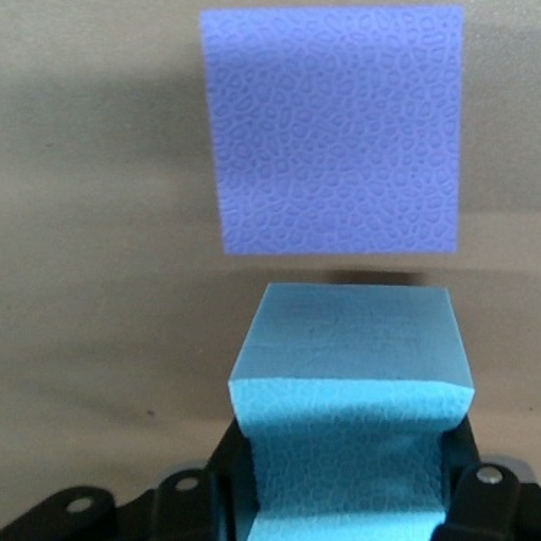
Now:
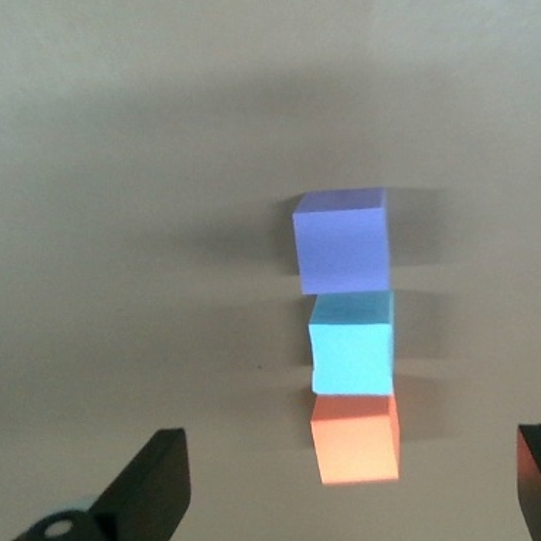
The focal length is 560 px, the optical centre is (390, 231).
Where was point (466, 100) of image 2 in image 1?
out of view
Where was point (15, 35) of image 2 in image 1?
out of view
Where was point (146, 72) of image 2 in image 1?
out of view
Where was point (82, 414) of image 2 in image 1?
out of view
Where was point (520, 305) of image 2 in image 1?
out of view
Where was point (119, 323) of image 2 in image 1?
out of view
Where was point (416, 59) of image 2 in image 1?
out of view
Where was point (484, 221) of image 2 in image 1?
out of view
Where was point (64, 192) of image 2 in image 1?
out of view
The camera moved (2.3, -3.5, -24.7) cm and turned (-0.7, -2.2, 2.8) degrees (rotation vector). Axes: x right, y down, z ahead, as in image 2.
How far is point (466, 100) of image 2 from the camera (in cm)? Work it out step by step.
In image 1: out of view, so can't triangulate
Depth ≈ 40.5 cm
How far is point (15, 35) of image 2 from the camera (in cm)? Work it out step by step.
In image 1: out of view, so can't triangulate
Depth ≈ 40.1 cm
